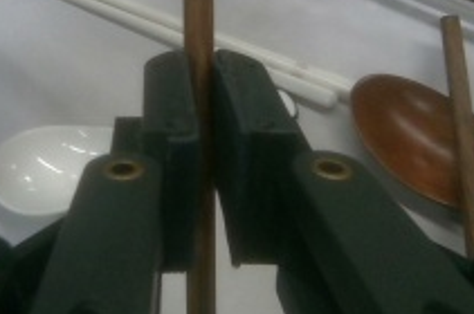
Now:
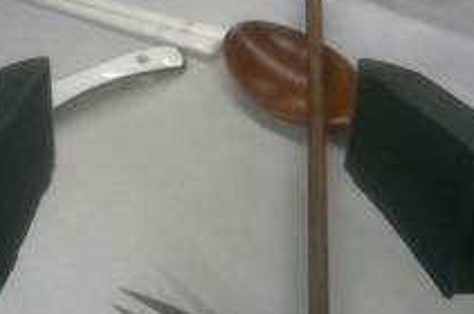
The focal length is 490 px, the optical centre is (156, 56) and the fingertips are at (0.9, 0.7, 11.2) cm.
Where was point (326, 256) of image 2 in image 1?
out of view
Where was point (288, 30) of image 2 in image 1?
[425, 89]
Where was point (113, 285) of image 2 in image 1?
out of view
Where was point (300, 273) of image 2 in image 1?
out of view
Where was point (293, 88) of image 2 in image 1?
[434, 161]
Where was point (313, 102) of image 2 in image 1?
[467, 185]
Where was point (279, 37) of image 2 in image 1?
[414, 96]
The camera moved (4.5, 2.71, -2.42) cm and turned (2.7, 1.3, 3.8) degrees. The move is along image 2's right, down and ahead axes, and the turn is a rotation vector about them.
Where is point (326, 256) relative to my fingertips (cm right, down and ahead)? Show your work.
Match in image 1: out of view, so can't triangulate
Depth ≈ 16.4 cm
Right of the camera = (x - centre x) × depth / focal length = (326 - 156) × 16.4 / 490 = 5.7 cm
Down from the camera = (y - centre y) × depth / focal length = (256 - 56) × 16.4 / 490 = 6.7 cm
From the fingertips = (right, down, depth) - fingertips = (5.7, 6.7, 16.4) - (0.9, 0.7, 11.2) = (4.8, 6.0, 5.2) cm
Is that point where the fingertips would close? no
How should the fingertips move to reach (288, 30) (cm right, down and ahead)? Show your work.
Match in image 1: (425, 89)
Lens distortion: small
With the camera's turn undone = (425, 89) rotated by (-2.7, -1.3, -3.8) degrees = (414, 94)
Shift in x = 414 - 288 = 126 px
Pixels from centre = 414 - 156 = 258 px
Depth = (focal length × move right - pixels from centre × move ahead) / shift = (490 × 4.5 - 258 × (-2.42)) / 126 = (2205 - (-624.36)) / 126 = 2829.36 / 126 = 22.5 cm
Right of the camera = (x - centre x) × depth / focal length = (288 - 156) × 22.5 / 490 = 6.1 cm
Down from the camera = (y - centre y) × depth / focal length = (30 - 56) × 22.5 / 490 = -1.2 cm
From the fingertips = (right, down, depth) - fingertips = (6.1, -1.2, 22.5) - (0.9, 0.7, 11.2) = (5.2, -1.9, 11.3) cm
Is that point where the fingertips would close? no
